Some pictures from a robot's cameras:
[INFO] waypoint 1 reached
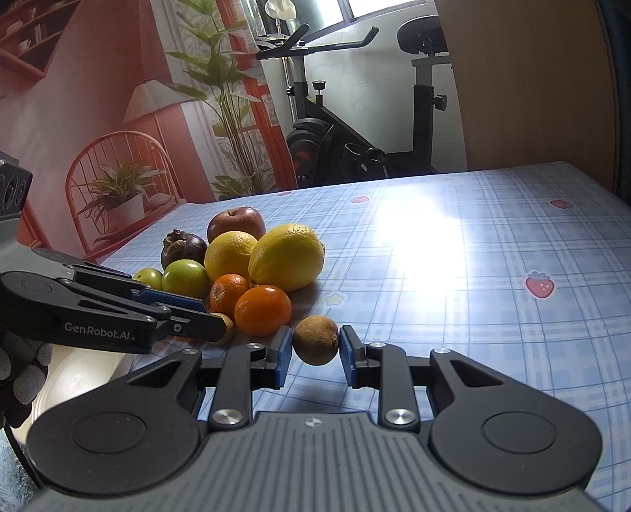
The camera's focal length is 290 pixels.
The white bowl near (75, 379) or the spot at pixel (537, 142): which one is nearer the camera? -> white bowl near (75, 379)
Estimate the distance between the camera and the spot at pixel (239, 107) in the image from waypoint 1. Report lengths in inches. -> 40.9
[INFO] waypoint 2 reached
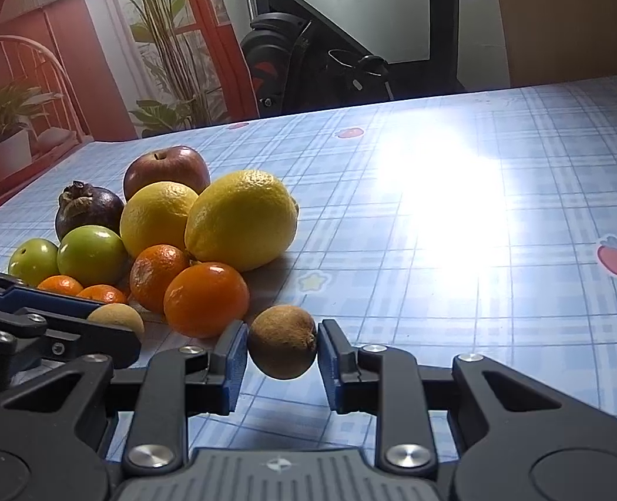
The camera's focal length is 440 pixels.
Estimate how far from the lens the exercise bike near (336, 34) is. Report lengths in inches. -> 40.7
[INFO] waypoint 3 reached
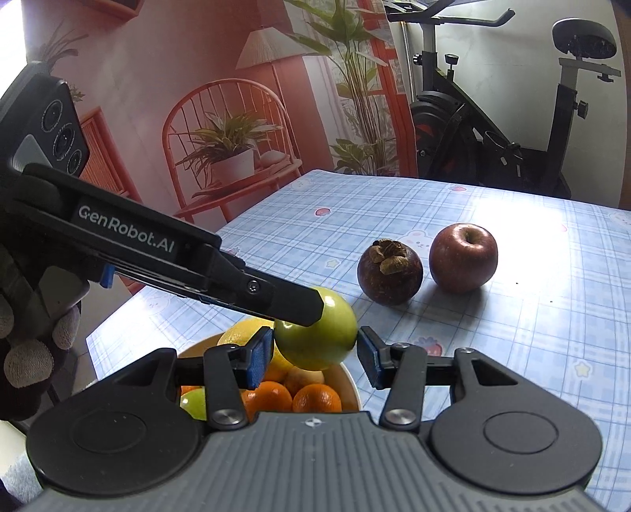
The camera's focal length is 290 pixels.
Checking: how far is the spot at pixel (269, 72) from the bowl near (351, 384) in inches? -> 36.0
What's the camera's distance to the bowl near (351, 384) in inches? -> 7.0
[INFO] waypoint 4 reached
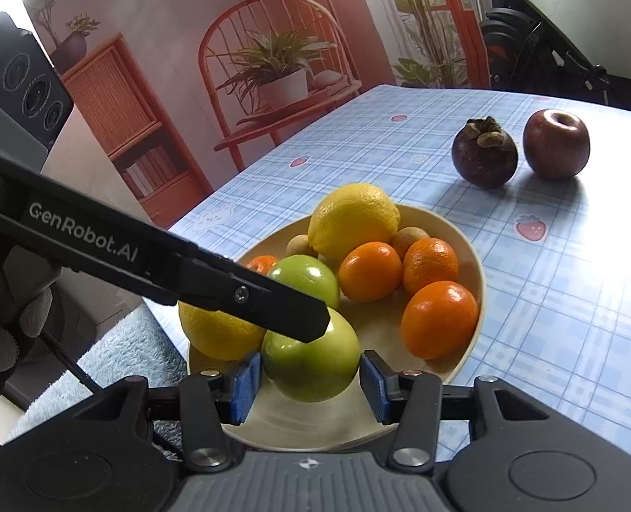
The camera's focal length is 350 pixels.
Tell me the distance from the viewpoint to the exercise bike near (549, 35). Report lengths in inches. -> 28.7
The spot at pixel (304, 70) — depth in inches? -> 34.2
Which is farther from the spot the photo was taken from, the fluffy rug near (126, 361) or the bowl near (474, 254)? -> fluffy rug
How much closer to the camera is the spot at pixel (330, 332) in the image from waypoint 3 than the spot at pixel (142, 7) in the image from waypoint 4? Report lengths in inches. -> 20.0
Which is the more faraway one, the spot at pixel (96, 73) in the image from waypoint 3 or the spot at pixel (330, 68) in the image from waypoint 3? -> spot at pixel (330, 68) in the image from waypoint 3
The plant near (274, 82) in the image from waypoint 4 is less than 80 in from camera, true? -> yes
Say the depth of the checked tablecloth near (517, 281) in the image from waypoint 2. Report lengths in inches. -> 7.5
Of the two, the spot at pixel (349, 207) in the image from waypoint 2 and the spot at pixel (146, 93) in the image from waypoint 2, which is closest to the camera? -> spot at pixel (349, 207) in the image from waypoint 2
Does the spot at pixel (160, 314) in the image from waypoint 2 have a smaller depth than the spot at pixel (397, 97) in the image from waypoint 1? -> yes
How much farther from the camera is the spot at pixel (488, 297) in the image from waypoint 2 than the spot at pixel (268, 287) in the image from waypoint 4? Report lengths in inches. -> 3.0
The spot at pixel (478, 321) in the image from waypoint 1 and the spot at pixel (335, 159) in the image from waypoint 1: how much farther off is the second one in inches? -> 40.1
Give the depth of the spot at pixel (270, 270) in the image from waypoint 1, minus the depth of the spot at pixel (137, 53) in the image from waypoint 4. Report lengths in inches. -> -18.5
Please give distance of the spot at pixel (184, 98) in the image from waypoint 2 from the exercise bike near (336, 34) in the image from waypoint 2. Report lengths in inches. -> 17.4
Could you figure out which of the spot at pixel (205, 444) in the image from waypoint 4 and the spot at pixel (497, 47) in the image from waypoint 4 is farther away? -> spot at pixel (497, 47) in the image from waypoint 4
